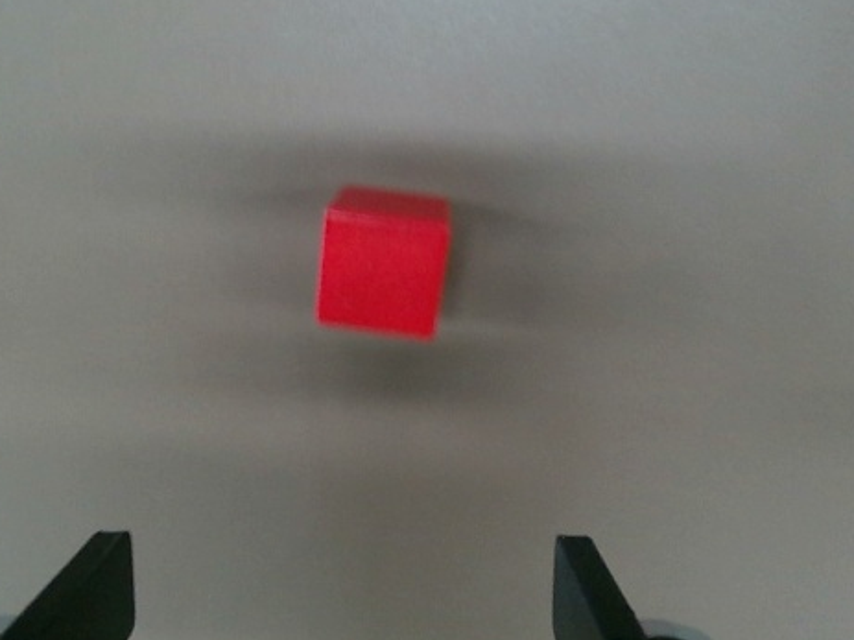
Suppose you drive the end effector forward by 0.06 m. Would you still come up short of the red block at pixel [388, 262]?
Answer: Yep.
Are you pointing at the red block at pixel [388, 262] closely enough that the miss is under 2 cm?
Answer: Nope.
